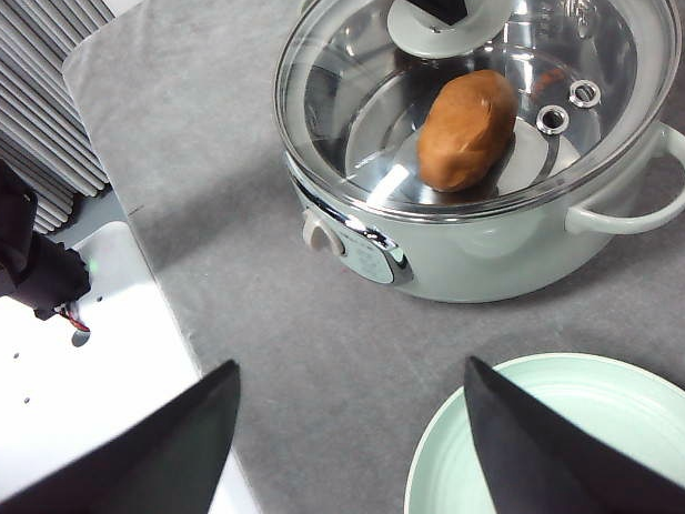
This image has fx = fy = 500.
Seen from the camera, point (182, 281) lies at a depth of 464mm.
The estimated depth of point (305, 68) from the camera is 364mm.
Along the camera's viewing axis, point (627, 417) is 312mm out.
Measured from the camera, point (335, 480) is 351mm away.
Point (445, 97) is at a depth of 343mm.
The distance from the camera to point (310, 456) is 363mm.
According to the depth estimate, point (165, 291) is 464mm from the camera.
